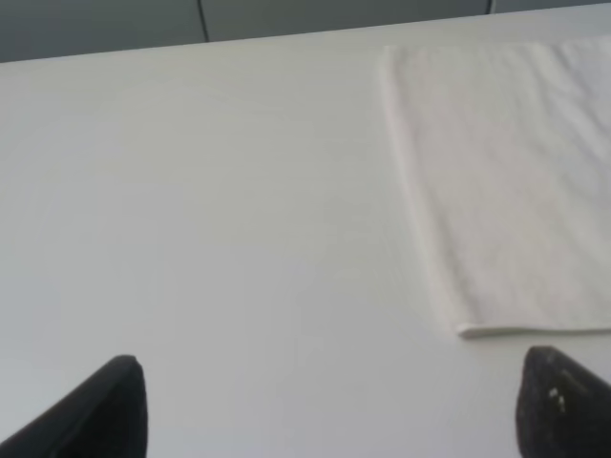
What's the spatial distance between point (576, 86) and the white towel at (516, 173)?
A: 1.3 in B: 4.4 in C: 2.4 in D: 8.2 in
B

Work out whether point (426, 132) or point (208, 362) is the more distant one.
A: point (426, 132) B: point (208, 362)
A

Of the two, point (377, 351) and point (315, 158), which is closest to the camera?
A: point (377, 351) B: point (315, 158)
A

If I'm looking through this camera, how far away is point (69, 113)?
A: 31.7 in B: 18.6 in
B

